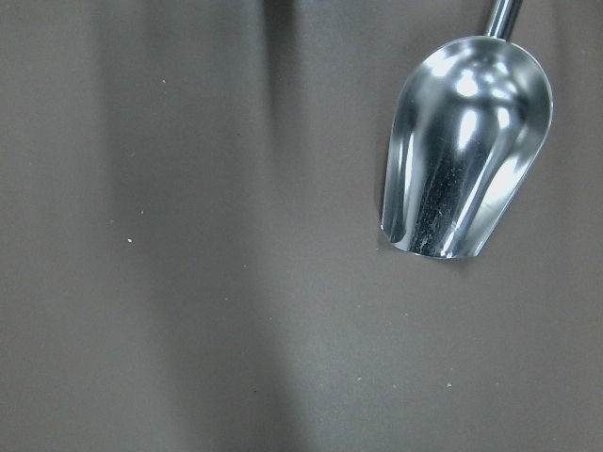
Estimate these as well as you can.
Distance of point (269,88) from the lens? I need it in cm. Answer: Depth: 31.3 cm.
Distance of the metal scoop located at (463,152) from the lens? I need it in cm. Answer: Depth: 28.4 cm.
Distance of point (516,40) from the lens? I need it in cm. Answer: Depth: 30.8 cm.
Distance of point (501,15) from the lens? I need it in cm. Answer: Depth: 26.7 cm.
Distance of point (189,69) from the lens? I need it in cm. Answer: Depth: 31.3 cm.
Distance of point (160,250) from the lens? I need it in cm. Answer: Depth: 32.4 cm.
